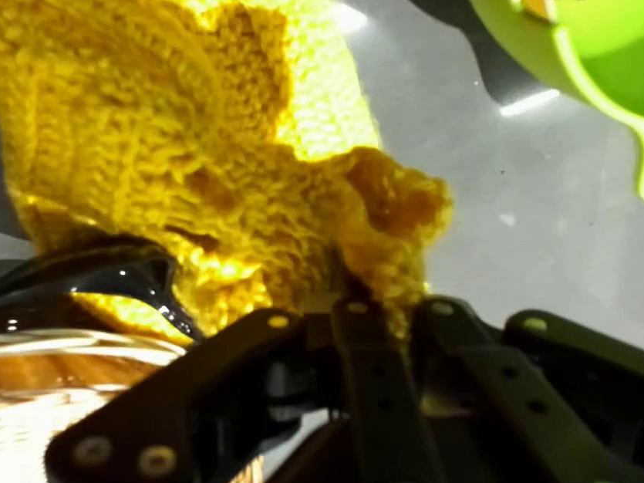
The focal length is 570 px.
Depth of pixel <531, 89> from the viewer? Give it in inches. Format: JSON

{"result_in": 11.7}

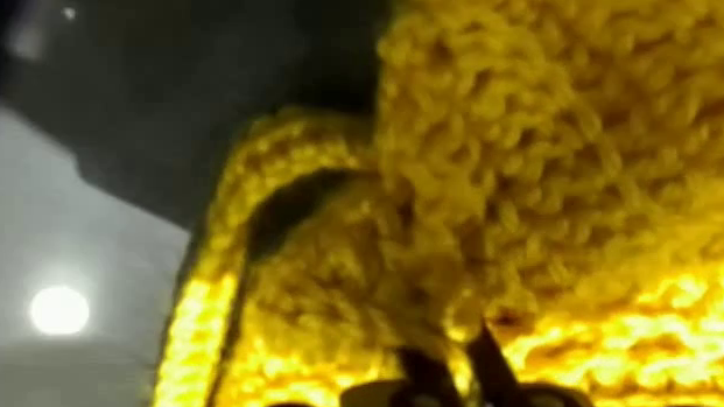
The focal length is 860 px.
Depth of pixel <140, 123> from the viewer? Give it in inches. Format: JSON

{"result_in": 6.2}

